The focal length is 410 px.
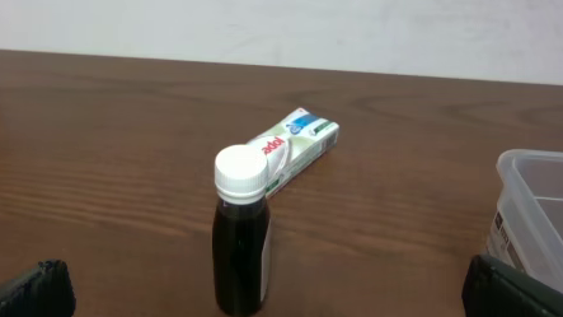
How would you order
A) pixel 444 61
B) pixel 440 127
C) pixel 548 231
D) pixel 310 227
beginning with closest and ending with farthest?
pixel 548 231
pixel 310 227
pixel 440 127
pixel 444 61

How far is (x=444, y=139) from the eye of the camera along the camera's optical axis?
0.469 meters

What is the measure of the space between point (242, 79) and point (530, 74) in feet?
1.332

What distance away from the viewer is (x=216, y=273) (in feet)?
0.858

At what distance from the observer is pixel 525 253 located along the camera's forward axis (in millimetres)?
244

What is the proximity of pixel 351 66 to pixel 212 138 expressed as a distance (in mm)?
263

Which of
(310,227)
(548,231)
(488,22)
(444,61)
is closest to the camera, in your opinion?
(548,231)

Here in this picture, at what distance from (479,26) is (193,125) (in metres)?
0.403

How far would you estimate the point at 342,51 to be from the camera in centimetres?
59.3

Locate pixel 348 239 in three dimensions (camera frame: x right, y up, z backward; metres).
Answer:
(0.053, -0.064, -0.338)

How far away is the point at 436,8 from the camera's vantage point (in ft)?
1.800

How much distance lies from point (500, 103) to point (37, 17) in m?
0.676

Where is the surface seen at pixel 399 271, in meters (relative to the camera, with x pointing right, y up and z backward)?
(0.086, -0.083, -0.315)

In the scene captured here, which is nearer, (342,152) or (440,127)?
(342,152)

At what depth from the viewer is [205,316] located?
27.5cm

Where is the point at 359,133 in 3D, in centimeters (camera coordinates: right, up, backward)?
(8.6, 2.9, -47.1)

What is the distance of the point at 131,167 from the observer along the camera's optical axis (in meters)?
0.400

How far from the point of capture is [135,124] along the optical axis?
0.465 metres

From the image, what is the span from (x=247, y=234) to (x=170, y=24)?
447 mm

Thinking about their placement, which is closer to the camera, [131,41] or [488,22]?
[488,22]

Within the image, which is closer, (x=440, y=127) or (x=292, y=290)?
(x=292, y=290)

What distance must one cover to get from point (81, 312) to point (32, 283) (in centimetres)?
22.2

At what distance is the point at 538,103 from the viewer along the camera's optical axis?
1.806 ft
